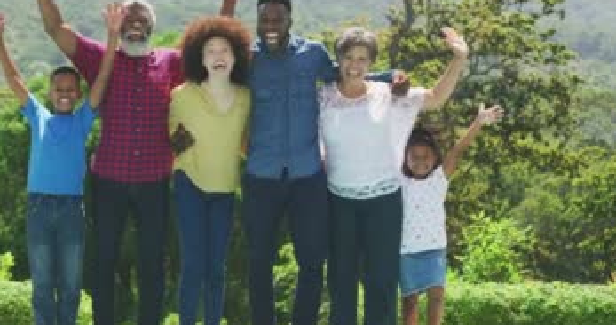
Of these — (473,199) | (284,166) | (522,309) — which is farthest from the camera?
(473,199)

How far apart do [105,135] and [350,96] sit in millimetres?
1273

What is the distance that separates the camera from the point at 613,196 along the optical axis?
1211 inches

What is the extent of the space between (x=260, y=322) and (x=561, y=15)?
24.1 meters

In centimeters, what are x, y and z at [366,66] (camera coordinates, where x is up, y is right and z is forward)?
(49, 30, 726)

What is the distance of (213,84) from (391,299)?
4.79ft

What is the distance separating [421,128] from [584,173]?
27.7m

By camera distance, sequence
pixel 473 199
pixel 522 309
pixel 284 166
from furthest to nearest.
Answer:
1. pixel 473 199
2. pixel 522 309
3. pixel 284 166

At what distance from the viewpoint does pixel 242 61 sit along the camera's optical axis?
729 cm

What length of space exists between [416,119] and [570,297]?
12.4 ft

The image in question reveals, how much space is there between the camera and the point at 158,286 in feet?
24.6

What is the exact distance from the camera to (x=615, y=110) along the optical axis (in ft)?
224

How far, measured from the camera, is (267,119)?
23.4 ft

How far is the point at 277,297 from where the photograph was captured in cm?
1570

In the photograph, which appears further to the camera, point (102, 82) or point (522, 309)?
point (522, 309)

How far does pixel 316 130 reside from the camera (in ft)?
23.7

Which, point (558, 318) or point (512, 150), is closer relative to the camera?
point (558, 318)

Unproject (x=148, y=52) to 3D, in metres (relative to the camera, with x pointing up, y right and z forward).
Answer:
(0.57, -0.83, 7.38)

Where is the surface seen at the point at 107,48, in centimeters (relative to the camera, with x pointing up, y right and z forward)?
(57, -101, 713)

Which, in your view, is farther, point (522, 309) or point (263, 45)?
point (522, 309)

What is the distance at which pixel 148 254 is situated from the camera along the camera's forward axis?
7375 mm

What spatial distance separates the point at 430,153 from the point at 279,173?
1.07 metres

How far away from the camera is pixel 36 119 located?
7404mm
